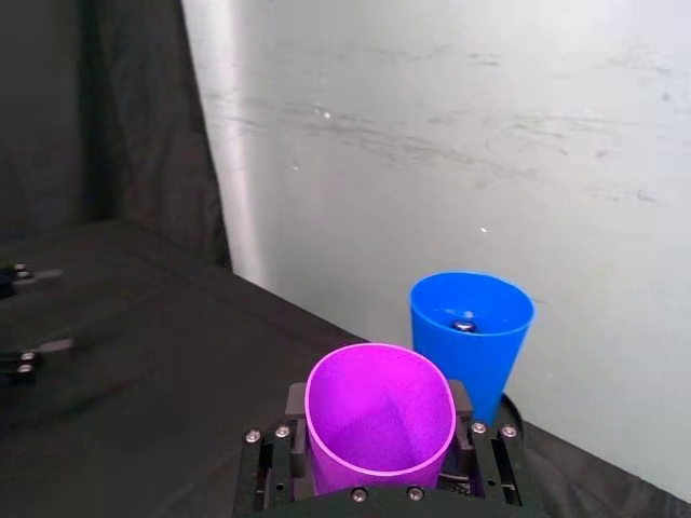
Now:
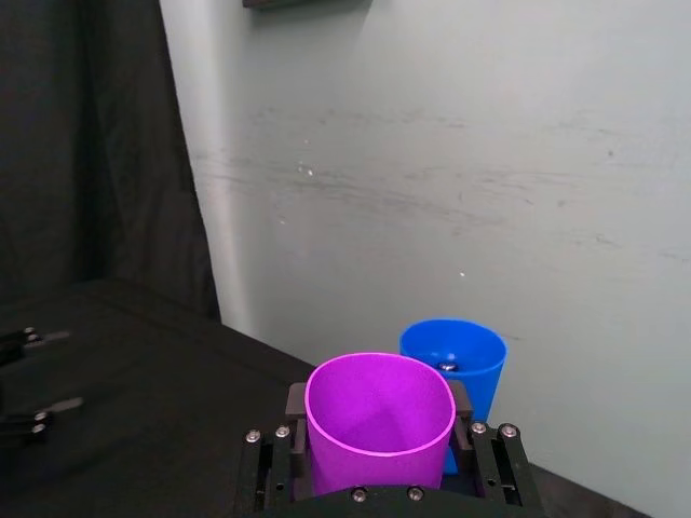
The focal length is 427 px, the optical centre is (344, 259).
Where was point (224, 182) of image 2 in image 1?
[236, 124]
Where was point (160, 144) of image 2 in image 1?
[169, 79]
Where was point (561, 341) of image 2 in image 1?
[585, 304]
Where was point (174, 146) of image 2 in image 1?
[184, 82]
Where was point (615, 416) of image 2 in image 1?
[636, 384]
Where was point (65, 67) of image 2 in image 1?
out of view
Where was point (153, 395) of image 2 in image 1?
[155, 339]
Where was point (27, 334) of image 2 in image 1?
[17, 270]
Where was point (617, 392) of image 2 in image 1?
[640, 360]
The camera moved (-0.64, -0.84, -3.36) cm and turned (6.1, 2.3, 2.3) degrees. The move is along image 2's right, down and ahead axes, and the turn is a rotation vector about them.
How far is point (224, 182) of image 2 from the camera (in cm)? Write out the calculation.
In image 1: (236, 124)
Lens distortion: small
With the camera's turn undone = (236, 124) rotated by (-6.1, -2.3, -2.3) degrees = (216, 176)
Parallax in x = 216 - 224 = -8 px, too small to triangulate
Estimated depth: about 98.1 cm
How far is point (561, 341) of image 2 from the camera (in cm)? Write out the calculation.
In image 1: (585, 304)
Lens distortion: small
With the camera's turn undone = (585, 304) rotated by (-6.1, -2.3, -2.3) degrees = (569, 340)
Parallax in x = 569 - 561 = 8 px, too small to triangulate
Estimated depth: about 63.2 cm
